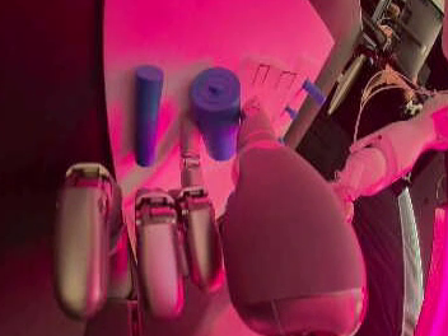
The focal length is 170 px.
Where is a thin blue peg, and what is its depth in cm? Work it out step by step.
Position in the image: (148, 115)
Edge pixels: (146, 166), (149, 67)
Apparent span = √((149 - 146)² + (166 - 67)²) = 99 px
True span ≈ 4.7 cm
Depth = focal length × true span / apparent span = 170 × 4.7 / 99 = 8.1 cm
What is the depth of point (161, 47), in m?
0.080
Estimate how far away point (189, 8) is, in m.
0.076
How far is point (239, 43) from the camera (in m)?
0.118
